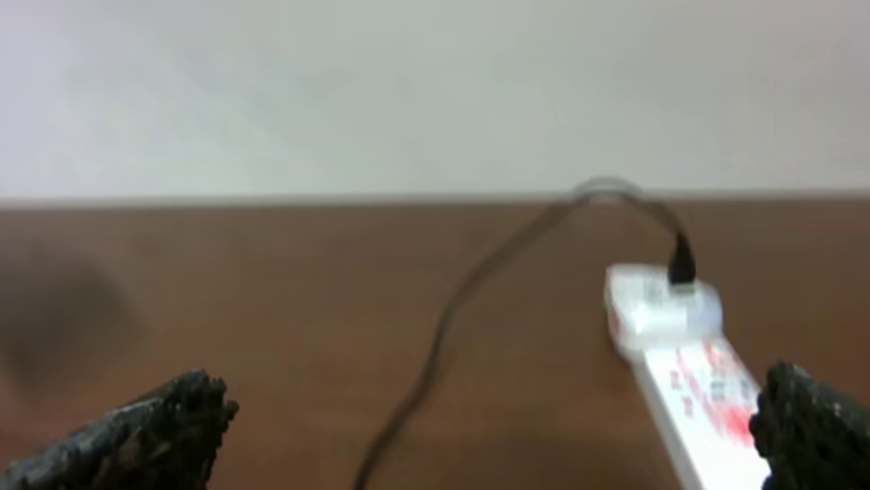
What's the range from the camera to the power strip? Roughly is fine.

~0.32 metres

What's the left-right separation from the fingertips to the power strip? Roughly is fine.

0.13 metres right

